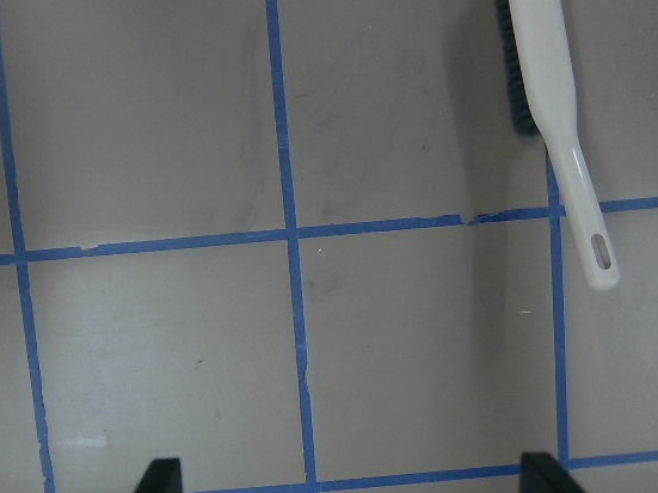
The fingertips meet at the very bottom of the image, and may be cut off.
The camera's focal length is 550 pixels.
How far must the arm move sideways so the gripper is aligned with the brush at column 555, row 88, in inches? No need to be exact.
It comes to 7 inches to the right.
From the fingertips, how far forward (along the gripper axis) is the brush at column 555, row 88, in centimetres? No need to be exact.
It's 30 centimetres.
